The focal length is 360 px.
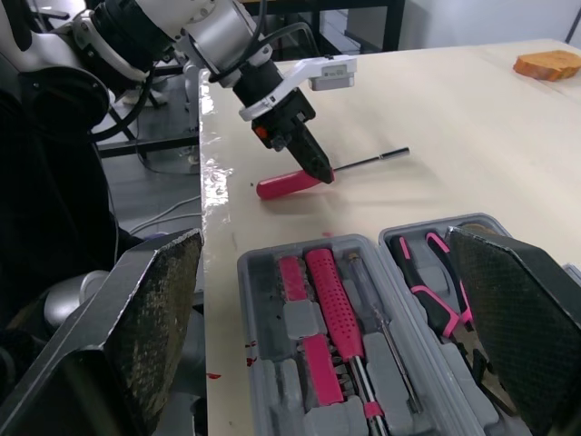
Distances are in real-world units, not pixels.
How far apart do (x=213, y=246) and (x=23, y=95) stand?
0.198 m

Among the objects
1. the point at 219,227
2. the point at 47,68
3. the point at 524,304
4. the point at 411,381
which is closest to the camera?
the point at 524,304

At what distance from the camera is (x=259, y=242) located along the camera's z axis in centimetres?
34.5

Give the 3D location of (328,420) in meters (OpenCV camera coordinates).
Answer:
(0.023, 0.121, 0.214)

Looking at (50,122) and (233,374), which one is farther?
(50,122)

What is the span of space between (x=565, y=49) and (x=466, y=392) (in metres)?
0.776

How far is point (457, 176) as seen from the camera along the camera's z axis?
409mm

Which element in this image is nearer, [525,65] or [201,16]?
[201,16]

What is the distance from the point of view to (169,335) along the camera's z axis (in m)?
0.074

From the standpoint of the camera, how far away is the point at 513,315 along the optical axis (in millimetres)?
72

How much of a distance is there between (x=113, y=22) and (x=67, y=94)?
7.0 centimetres

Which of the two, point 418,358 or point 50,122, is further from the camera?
point 50,122

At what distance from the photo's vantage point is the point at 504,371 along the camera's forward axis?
7.6 centimetres

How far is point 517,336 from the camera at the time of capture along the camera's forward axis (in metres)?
0.071

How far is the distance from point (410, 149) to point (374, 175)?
0.079 m

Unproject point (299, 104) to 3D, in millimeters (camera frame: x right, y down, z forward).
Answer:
(8, -111, 336)

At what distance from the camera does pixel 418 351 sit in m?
0.241

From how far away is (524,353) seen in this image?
0.069 m

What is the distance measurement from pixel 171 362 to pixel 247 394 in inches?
7.42

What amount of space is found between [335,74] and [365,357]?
245 mm

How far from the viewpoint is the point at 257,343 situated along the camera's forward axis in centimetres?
25.2

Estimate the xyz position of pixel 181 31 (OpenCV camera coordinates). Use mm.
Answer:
(-92, -158, 292)

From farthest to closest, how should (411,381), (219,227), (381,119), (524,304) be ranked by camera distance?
(381,119), (219,227), (411,381), (524,304)
